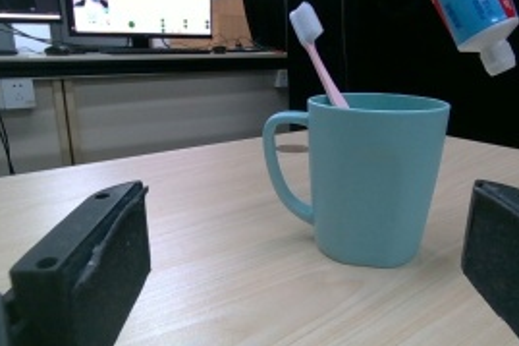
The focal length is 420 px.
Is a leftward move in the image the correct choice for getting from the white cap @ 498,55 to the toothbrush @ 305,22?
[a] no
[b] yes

b

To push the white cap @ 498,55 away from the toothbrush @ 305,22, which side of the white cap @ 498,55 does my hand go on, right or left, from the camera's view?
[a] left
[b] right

a

